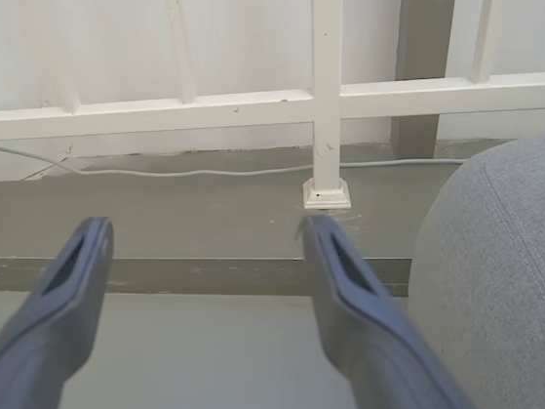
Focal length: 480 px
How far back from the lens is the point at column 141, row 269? It's roughly 71.3 cm from the lens.
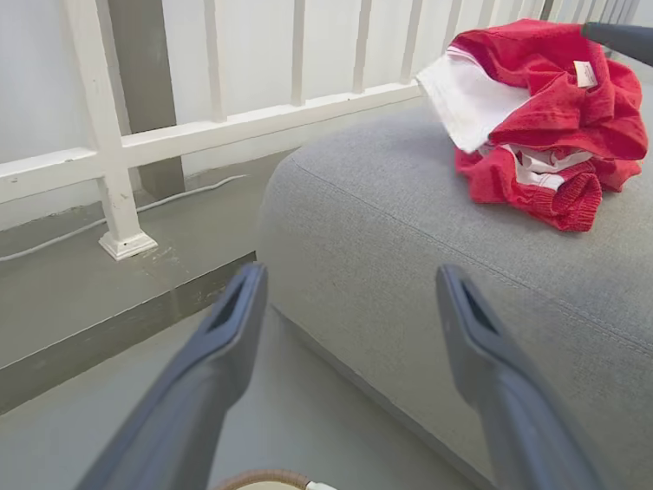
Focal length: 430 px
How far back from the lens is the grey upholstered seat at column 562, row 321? It's roughly 34.0 cm from the lens.
